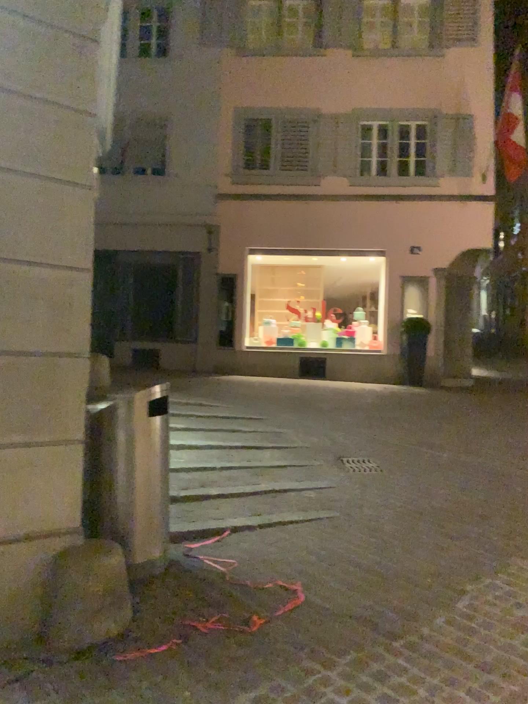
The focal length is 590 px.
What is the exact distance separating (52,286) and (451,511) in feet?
11.1

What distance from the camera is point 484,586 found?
3428 mm

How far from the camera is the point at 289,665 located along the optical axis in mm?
2695

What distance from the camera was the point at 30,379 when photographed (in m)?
3.08

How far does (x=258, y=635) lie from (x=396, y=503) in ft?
6.99

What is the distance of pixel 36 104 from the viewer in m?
3.10

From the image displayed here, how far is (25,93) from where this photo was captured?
3.06 metres

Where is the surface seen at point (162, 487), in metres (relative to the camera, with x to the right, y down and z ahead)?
(-0.64, 0.90, 3.72)

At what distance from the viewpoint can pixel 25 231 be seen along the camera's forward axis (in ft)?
10.1

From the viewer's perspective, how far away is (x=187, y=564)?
12.3 ft

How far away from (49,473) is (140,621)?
923mm

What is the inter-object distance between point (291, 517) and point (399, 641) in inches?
65.9

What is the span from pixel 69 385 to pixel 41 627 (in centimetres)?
124

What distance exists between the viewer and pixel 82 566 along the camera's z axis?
3.04 m

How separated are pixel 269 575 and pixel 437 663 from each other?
3.83ft

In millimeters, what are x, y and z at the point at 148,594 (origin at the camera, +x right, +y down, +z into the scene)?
(-660, 1441, 3381)

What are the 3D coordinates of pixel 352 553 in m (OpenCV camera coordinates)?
(0.59, 1.38, 3.88)

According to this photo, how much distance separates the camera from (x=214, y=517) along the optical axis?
14.6 ft
